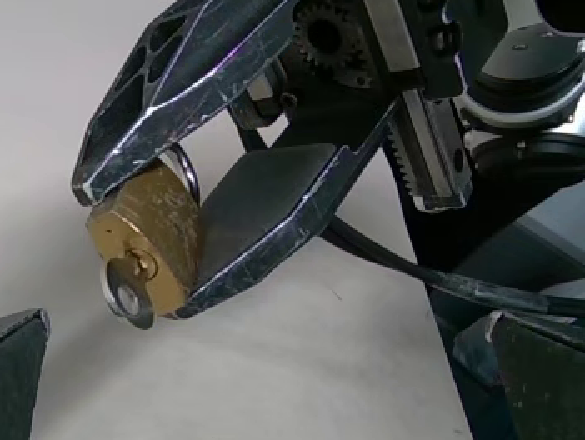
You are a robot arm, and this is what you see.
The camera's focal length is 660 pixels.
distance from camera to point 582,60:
0.316 m
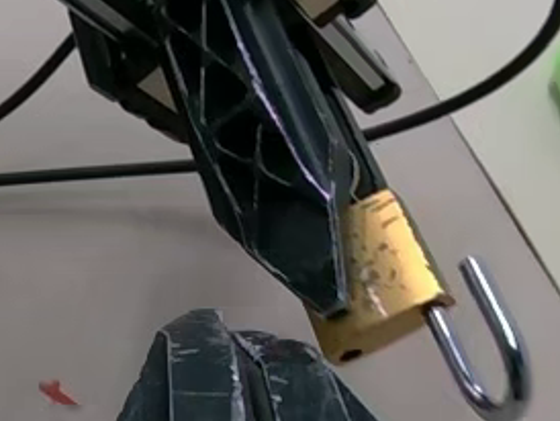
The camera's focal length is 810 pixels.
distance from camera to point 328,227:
0.138 m
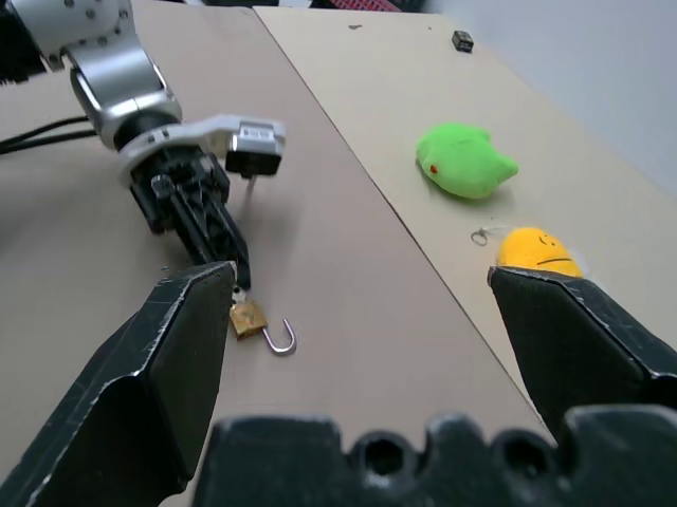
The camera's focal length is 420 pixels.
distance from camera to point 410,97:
0.531 m
